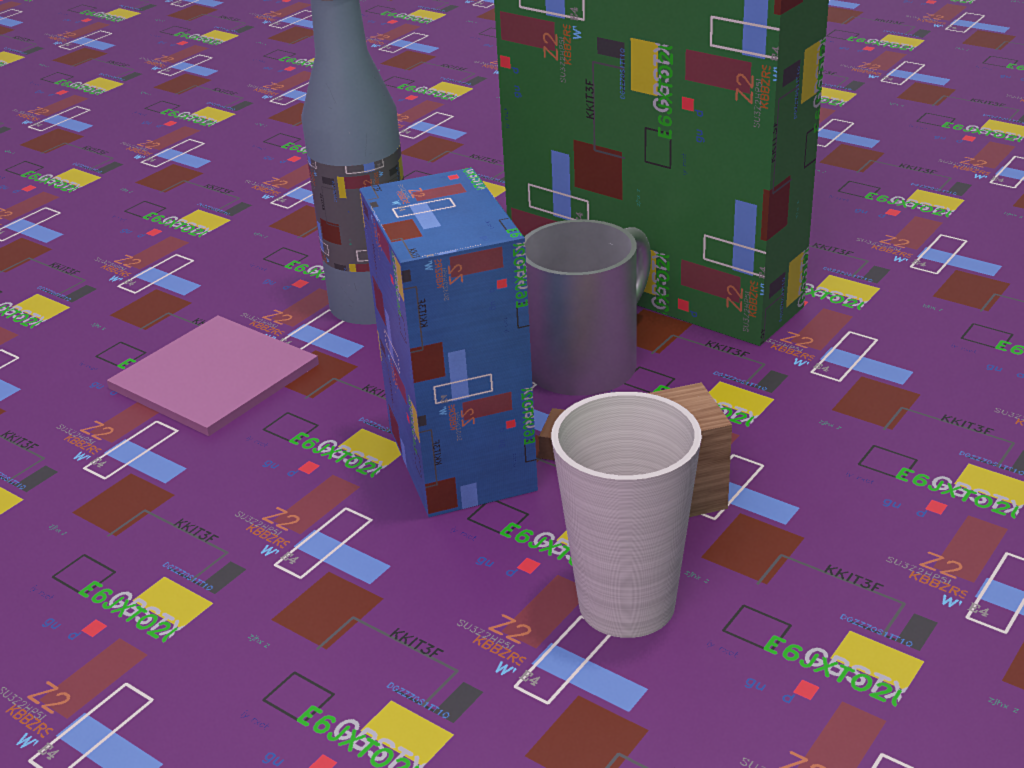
Q: how far away is the mug at pixel (584, 304) from pixel (171, 20)
Use centimetres.
A: 86.3
Q: how far away is the cup at pixel (626, 510) from the tile at pixel (213, 374)
Use centimetres.
A: 35.4
Q: how far away is the box at pixel (453, 337) from pixel (216, 389)
Use centimetres.
A: 22.3
